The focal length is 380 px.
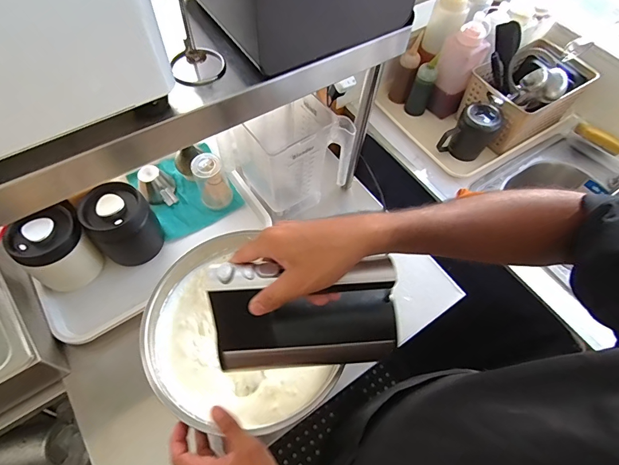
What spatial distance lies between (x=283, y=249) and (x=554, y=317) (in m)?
0.629

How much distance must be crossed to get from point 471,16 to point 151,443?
100.9 cm

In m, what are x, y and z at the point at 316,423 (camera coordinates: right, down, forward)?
(0.008, 0.235, 0.466)

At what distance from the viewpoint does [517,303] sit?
736mm

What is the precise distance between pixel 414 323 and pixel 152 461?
472 mm

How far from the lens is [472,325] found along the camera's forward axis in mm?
804

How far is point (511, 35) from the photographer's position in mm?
770

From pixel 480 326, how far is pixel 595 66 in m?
0.662

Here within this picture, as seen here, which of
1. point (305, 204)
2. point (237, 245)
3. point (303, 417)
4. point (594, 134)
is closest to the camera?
point (303, 417)

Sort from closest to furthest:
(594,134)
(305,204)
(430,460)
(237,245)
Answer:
(430,460), (237,245), (305,204), (594,134)

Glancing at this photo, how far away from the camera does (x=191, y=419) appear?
44.1cm

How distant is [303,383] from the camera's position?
48.6cm

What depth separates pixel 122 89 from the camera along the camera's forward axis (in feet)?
1.170

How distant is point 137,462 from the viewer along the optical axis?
21.80 inches

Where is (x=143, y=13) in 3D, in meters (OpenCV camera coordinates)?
(-0.144, -0.189, 0.327)

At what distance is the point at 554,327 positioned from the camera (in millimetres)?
727

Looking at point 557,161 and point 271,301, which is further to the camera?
point 557,161

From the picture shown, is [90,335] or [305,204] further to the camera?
[305,204]

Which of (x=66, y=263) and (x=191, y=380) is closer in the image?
(x=191, y=380)

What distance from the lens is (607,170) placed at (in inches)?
34.59

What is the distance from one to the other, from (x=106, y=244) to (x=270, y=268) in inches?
15.07

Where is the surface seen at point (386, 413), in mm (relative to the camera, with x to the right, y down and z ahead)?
(93, 216, 453)

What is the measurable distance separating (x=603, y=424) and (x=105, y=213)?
2.080 ft
